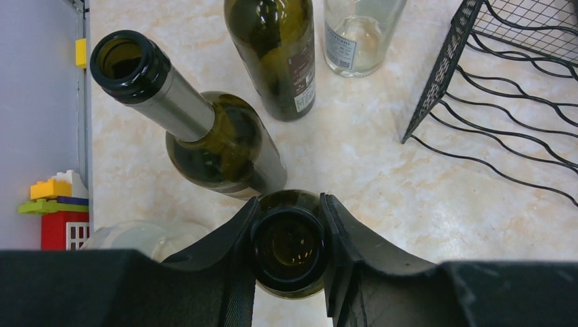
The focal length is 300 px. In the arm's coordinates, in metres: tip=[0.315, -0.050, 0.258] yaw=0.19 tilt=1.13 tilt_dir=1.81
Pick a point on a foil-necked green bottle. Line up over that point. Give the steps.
Foil-necked green bottle: pixel (212, 136)
Spot straight below the gripper: (311, 226)
Offset right in the image ≈ -0.054 m
Offset up in the image ≈ 0.045 m
Image right, in the arm's axes = (cos(yaw), sin(yaw)) = (cos(0.19), sin(0.19)) = (0.982, 0.189)
Image up, in the arm's axes = (-sin(yaw), cos(yaw)) = (-0.189, 0.982)
Move = offset right × image right + offset up × image up = -0.054 × (0.982, 0.189) + 0.045 × (-0.189, 0.982) = (-0.062, 0.034) m
New position = tip + move = (0.315, -0.050) + (-0.062, 0.034) = (0.253, -0.016) m
Length of the move = √((-0.062)² + 0.034²) = 0.071 m
Lined up before moving (within 0.02 m)? 0.071 ≥ 0.02, so no
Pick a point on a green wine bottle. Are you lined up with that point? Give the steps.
Green wine bottle: pixel (289, 251)
Spot straight below the gripper: (311, 226)
Offset right in the image ≈ 0.002 m
Offset up in the image ≈ -0.023 m
Image right, in the arm's axes = (cos(yaw), sin(yaw)) = (cos(0.19), sin(0.19)) = (0.982, 0.189)
Image up, in the arm's axes = (-sin(yaw), cos(yaw)) = (-0.189, 0.982)
Move = offset right × image right + offset up × image up = 0.002 × (0.982, 0.189) + (-0.023) × (-0.189, 0.982) = (0.006, -0.022) m
New position = tip + move = (0.315, -0.050) + (0.006, -0.022) = (0.321, -0.072) m
Length of the move = √(0.006² + (-0.022)²) = 0.023 m
Lined up (within 0.02 m)? 0.023 ≥ 0.02, so no
